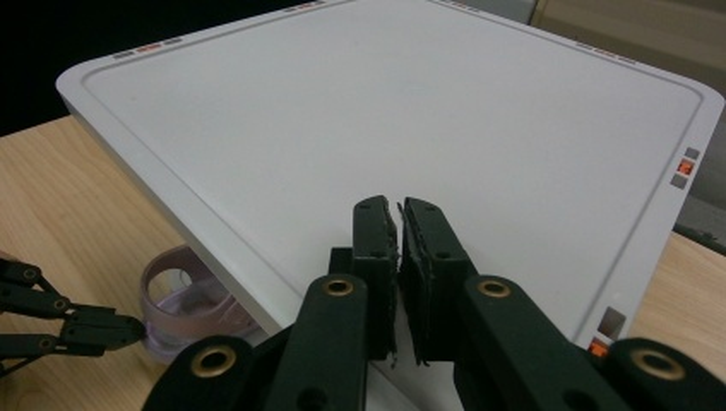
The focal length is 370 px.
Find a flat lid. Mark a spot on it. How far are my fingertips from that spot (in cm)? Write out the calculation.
Where the fingertips would meet: at (391, 233), depth ≈ 11.2 cm
Flat lid: at (411, 103), depth ≈ 17.8 cm
Forward = object depth − fingertip depth = 17.8 − 11.2 = 6.6 cm
Right of the fingertips ≈ 1.5 cm
Down from the fingertips ≈ -5.7 cm
Total distance = √(forward² + right² + down²) = √(6.6² + 1.5² + (-5.7)²) = 8.8 cm
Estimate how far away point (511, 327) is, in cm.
5.9
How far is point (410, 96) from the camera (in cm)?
18.2
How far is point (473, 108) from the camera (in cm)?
17.9
